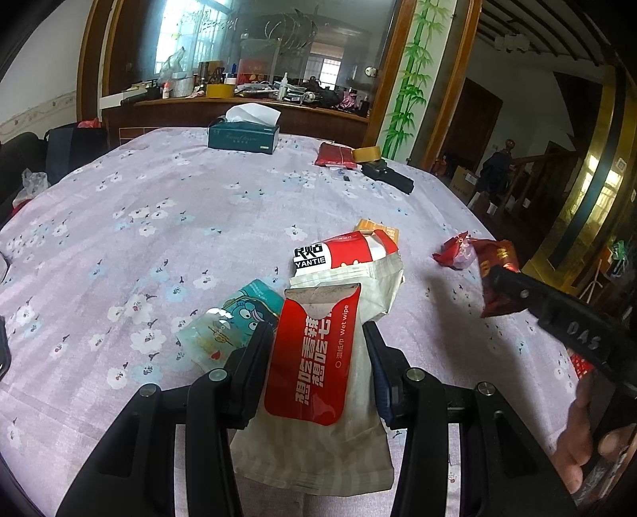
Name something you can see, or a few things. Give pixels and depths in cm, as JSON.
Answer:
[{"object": "red wet-wipe packet", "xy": [315, 358], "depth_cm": 9.4}, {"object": "tablecloth", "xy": [179, 223], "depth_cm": 24.4}, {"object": "white pouch", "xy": [319, 446], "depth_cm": 7.8}]

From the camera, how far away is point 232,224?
10.27 inches

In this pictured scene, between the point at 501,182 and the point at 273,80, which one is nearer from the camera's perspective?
the point at 273,80

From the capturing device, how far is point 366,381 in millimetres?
88

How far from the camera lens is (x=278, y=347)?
0.332ft

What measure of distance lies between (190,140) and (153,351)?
541mm

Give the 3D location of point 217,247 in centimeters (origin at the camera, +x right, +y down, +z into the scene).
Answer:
(-9.8, -1.7, 22.7)

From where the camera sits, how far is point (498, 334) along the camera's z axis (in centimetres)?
21.0

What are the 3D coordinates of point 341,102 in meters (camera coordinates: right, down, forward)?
(0.089, -0.590, 0.747)

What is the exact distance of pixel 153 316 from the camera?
15.4 cm

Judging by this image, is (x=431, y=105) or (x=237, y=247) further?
(x=431, y=105)

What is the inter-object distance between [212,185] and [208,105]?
601mm

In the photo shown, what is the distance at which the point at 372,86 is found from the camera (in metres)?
0.752

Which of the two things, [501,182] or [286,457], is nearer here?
[286,457]

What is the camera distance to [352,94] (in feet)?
2.460

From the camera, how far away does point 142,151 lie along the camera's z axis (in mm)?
400

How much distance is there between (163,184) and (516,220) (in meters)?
3.295

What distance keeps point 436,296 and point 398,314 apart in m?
0.062
